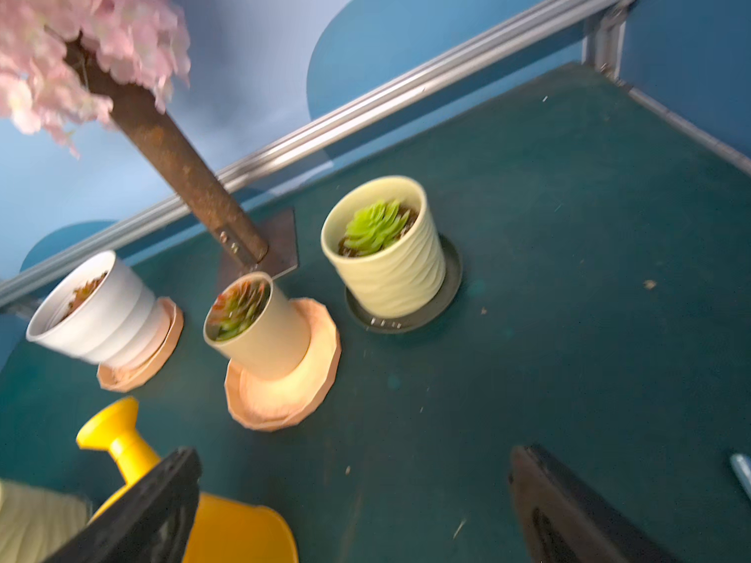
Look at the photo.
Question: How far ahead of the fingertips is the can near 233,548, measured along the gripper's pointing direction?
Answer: 6.0 cm.

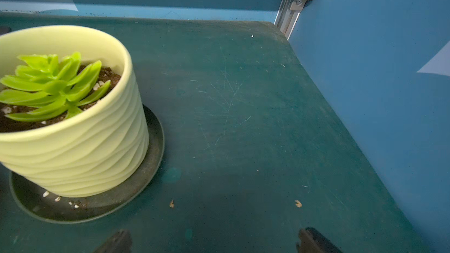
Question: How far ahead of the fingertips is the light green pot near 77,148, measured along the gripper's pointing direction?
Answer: 4.1 cm.

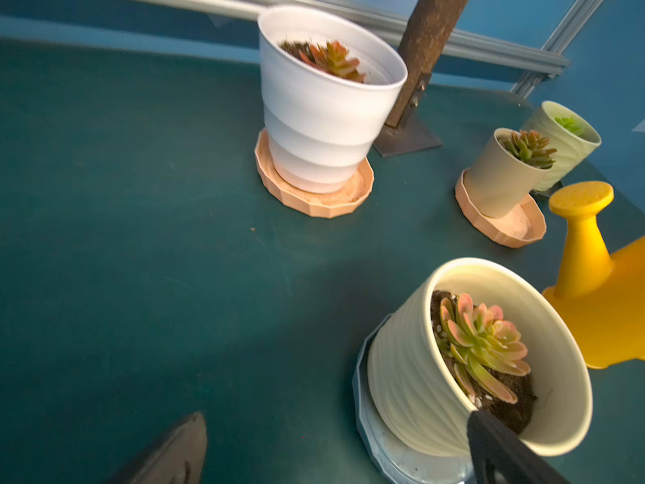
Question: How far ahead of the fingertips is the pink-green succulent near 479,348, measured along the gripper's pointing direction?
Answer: 5.6 cm.

